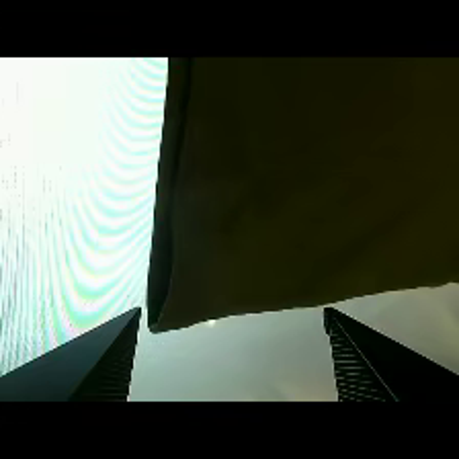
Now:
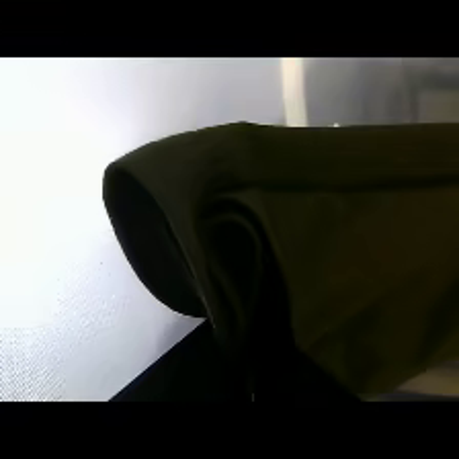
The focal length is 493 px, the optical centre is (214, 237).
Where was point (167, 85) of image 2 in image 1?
out of view
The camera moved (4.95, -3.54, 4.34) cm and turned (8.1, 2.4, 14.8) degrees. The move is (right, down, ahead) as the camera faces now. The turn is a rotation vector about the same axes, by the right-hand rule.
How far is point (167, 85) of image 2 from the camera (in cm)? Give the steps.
Match in image 1: out of view, so can't triangulate
Depth by eye ≈ 17.3 cm
